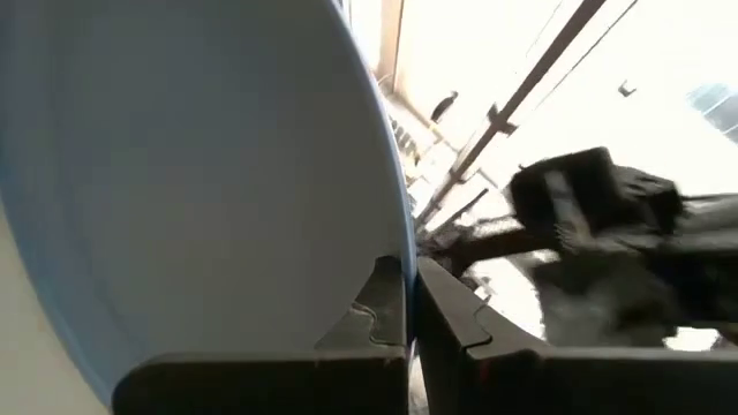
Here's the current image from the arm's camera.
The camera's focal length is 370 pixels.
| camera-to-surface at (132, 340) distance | 18 cm |
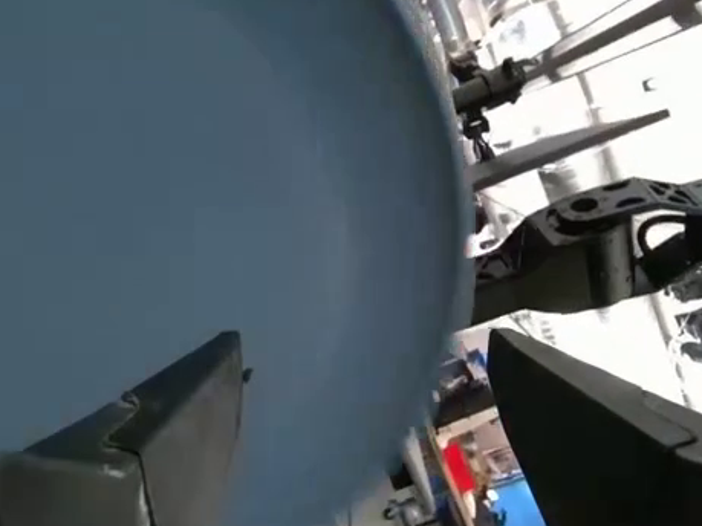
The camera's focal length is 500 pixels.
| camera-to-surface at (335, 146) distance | 17 cm |
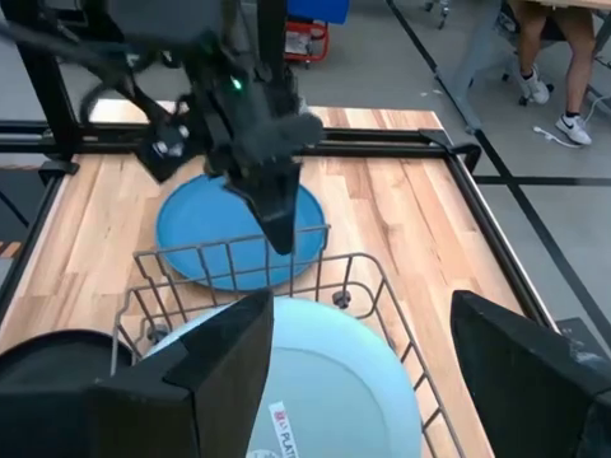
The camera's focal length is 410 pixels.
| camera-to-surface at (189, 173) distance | 76 cm |
